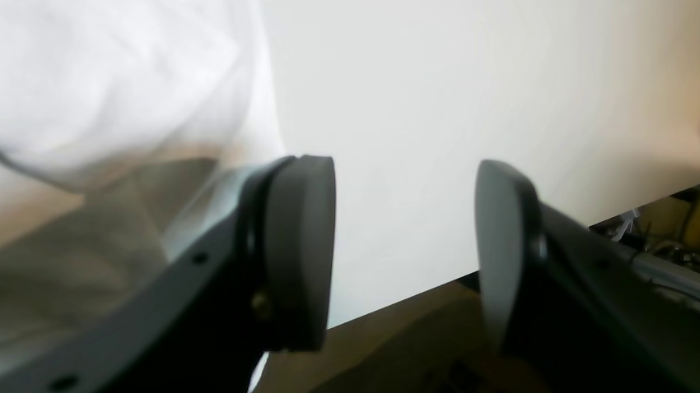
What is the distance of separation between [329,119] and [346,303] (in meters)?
0.103

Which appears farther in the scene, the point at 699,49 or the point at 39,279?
the point at 699,49

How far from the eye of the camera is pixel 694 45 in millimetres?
513

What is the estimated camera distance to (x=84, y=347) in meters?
0.064

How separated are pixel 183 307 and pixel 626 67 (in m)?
0.470

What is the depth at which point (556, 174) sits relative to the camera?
38.8 centimetres

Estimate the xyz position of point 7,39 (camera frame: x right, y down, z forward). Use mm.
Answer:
(-84, -39, 124)

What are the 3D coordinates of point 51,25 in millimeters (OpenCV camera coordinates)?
(-77, -44, 129)

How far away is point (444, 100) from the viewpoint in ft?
0.817

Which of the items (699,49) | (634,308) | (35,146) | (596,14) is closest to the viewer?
(634,308)

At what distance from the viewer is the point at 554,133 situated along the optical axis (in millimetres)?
360

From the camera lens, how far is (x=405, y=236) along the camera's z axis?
0.265m

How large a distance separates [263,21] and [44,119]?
0.074 m

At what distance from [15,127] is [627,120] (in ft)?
1.701

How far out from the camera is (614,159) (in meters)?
0.477

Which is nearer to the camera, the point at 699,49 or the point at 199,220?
the point at 199,220

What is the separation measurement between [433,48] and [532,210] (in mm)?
166

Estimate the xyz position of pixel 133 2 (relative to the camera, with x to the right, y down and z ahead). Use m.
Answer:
(-0.061, -0.055, 0.140)

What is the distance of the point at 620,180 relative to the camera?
513mm

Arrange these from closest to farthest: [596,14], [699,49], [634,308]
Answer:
1. [634,308]
2. [596,14]
3. [699,49]

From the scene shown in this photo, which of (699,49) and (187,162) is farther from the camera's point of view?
(699,49)

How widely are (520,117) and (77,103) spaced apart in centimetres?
26.5

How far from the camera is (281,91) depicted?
0.180 m
